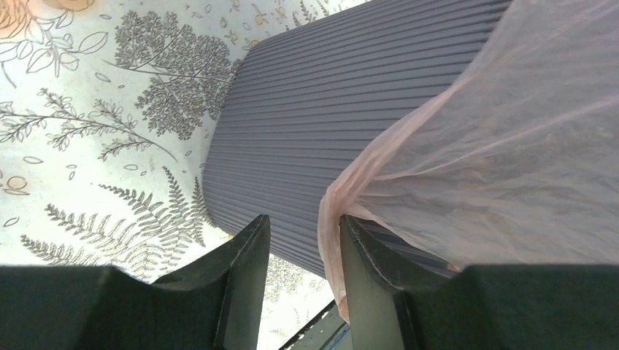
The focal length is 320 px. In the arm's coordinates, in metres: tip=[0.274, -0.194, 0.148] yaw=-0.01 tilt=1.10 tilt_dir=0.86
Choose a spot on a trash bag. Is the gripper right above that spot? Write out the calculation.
Trash bag: at (484, 179)
Going straight down, the gripper lands at: (306, 217)
Error right in the picture: about 0.013 m
Error up in the picture: about 0.023 m
Picture right, in the arm's axes = (cos(yaw), sin(yaw)) = (cos(-0.01), sin(-0.01)) = (1.000, -0.010)
Picture up, in the arm's axes = (-sin(yaw), cos(yaw)) = (0.010, 1.000)
Move = error right * picture right + error up * picture up = 0.013 * (1.000, -0.010) + 0.023 * (0.010, 1.000) = (0.013, 0.023) m
Target = tip + move = (0.274, -0.194) + (0.013, 0.023) = (0.287, -0.171) m
Distance to move = sqrt(0.013^2 + 0.023^2) = 0.026 m
Lined up (within 0.02 m)? 0.026 >= 0.02, so no
